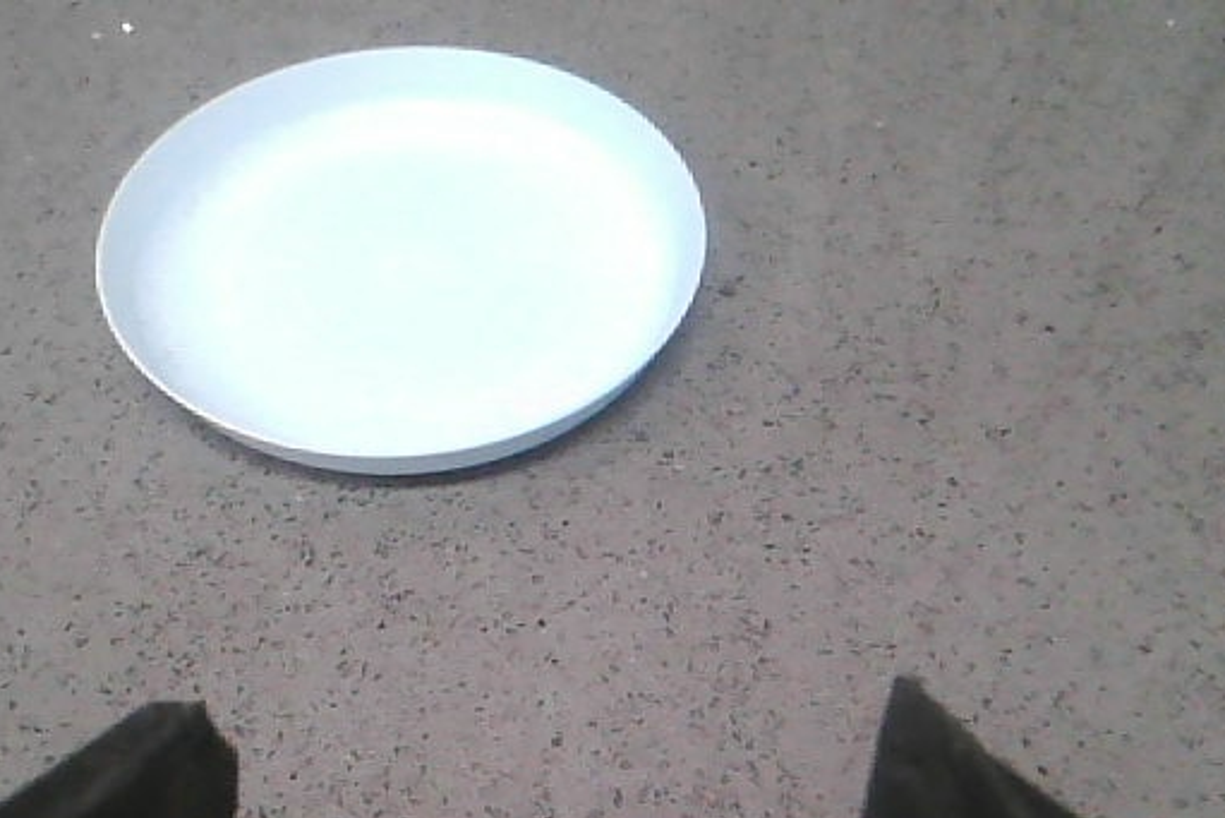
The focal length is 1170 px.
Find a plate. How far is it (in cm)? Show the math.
Location: (389, 262)
Opposite edges: (97, 261), (703, 261)
Apparent size = 703 - 97 = 606 px
True size ≈ 18.2 cm
Distance = focal length * true size / apparent size = 1170 * 18.2 / 606 = 35.1 cm
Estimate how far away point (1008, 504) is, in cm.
32.1
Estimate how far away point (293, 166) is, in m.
0.408
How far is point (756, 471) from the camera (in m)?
0.330
